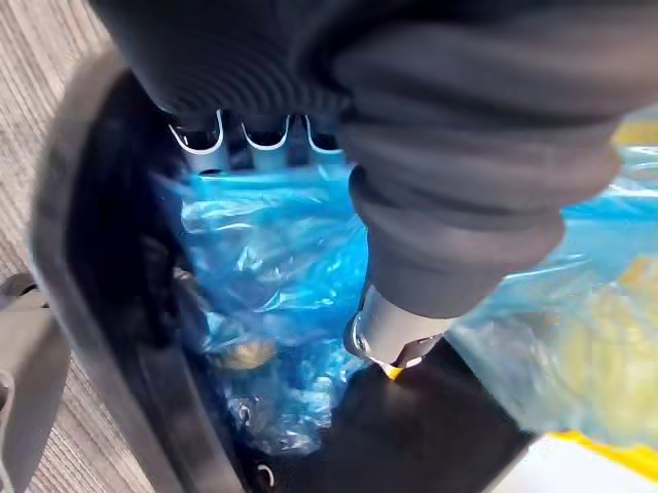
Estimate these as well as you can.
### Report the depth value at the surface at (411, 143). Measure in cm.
7cm

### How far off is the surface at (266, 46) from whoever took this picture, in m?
0.06m

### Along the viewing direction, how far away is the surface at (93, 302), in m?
0.13m

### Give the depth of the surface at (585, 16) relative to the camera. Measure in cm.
4cm

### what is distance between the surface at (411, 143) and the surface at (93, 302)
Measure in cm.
13cm

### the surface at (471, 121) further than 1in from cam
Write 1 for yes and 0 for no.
1

